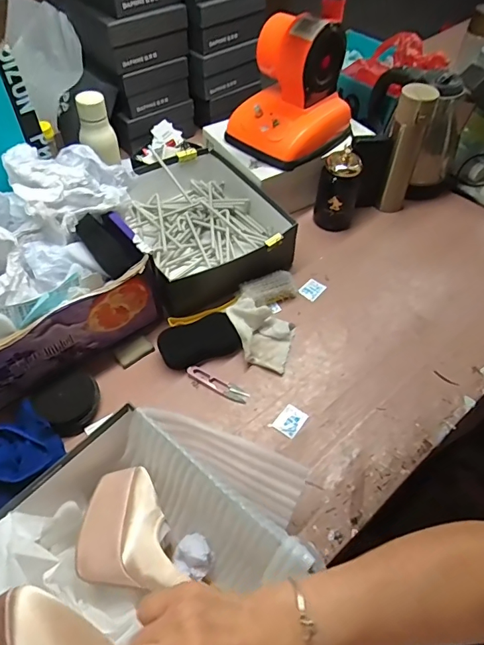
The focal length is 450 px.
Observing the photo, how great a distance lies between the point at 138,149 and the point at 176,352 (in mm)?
562

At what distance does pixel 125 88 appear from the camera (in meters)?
0.940

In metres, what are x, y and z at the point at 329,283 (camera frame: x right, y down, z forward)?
(0.159, -0.070, 0.810)

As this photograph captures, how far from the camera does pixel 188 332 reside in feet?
2.328

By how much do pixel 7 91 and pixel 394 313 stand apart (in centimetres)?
69.8

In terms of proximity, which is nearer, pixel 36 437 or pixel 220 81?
pixel 36 437

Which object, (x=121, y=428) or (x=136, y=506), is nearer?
(x=136, y=506)

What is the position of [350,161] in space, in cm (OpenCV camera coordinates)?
(19.4, -28.9, 80.0)

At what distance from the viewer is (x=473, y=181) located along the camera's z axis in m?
0.952

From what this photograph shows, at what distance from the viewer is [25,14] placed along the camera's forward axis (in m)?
0.973

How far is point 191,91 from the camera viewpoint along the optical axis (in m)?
1.023

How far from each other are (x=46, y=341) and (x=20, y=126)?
0.344m

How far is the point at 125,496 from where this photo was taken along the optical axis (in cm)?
51.8

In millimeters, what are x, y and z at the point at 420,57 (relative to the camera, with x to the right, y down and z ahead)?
(379, -562, 949)

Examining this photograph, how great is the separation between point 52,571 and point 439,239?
2.689 ft

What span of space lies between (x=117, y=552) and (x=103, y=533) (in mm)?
29

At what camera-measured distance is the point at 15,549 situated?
44.0 centimetres

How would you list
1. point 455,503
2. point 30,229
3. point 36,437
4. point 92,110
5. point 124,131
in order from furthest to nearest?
1. point 455,503
2. point 124,131
3. point 92,110
4. point 30,229
5. point 36,437

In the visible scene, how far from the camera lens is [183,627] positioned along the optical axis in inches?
10.39

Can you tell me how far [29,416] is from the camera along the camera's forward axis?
1.995 ft

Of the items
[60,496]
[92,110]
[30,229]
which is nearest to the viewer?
[60,496]

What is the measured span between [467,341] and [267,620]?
0.585 meters

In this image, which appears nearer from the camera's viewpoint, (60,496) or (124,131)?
(60,496)
